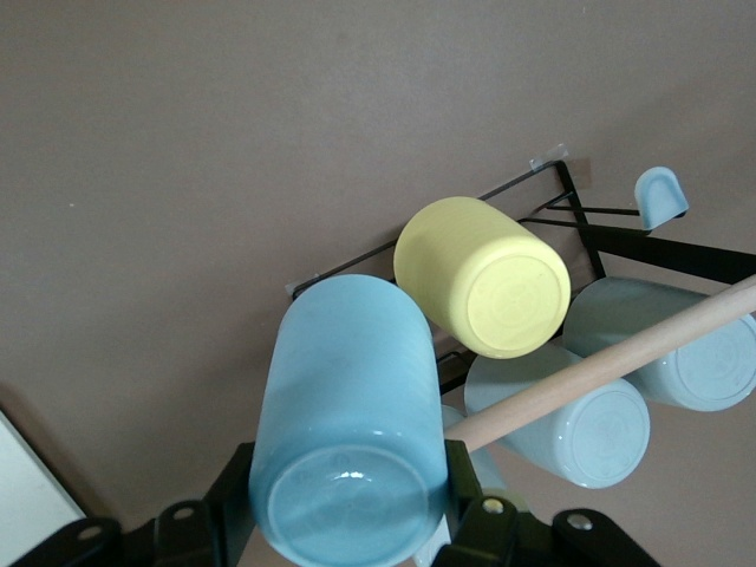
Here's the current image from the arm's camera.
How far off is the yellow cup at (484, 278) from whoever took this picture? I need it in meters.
0.197 m
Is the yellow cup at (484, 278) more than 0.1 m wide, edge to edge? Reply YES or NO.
NO
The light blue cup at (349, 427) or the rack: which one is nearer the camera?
The light blue cup
